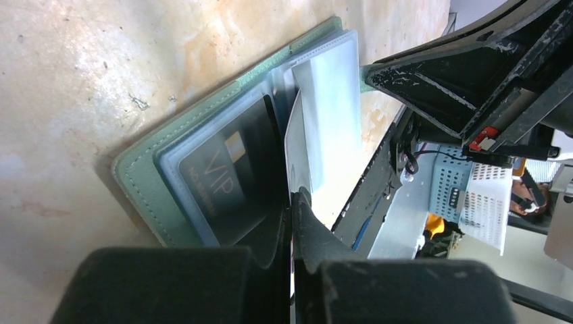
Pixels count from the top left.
Of the two, pixel (x=448, y=163) and pixel (x=284, y=208), the one nearest the camera is pixel (x=284, y=208).
The depth of pixel (x=180, y=92) is 103 mm.
The z-distance from the camera to pixel (x=124, y=202) is 94 mm.
Seen from the camera, pixel (x=106, y=217) lies at a depth of 90 mm.
Seen from the camera, pixel (x=276, y=138) lies at a depth of 146 mm.
